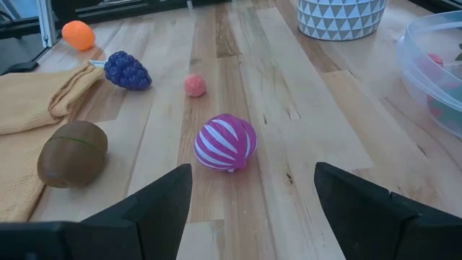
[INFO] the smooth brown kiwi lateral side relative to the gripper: Left
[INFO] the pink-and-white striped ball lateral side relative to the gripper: Left
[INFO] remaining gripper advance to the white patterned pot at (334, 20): 27.1 cm
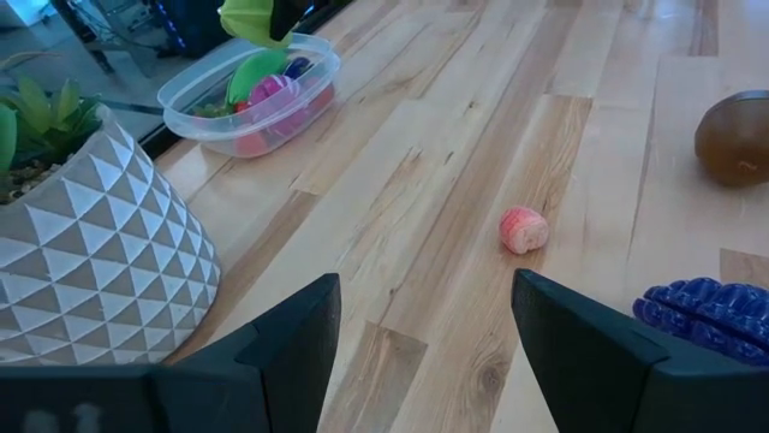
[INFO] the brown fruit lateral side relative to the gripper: Right
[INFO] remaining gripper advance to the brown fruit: 13.2 cm
